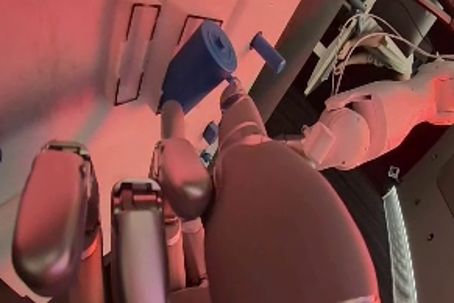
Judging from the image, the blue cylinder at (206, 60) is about 5.9cm long.
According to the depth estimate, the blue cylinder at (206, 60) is 11.8cm from the camera.
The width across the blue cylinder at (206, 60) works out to 2.9cm.
